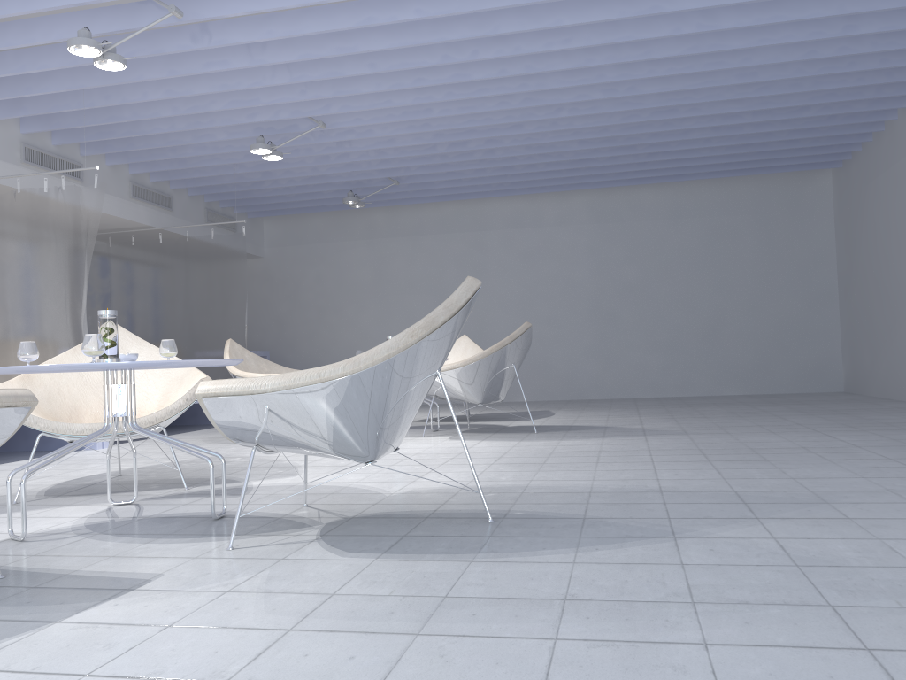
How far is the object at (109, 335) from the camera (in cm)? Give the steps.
Edges: (107, 309), (108, 361)
Physical size: about 17.9 cm
Size in pixels = sqrt((108 - 107)^2 + (361 - 309)^2) = 52 px
Focal length: about 780 px
Distance from the camera = focal length * physical size / size in pixels = 780 * 17.9 / 52 = 268.5 cm
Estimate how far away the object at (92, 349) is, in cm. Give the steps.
Edges: (92, 333), (92, 362)
Physical size: about 9.1 cm
Size in pixels = 362 - 333 = 29 px
Distance from the camera = focal length * physical size / size in pixels = 780 * 9.1 / 29 = 244.8 cm
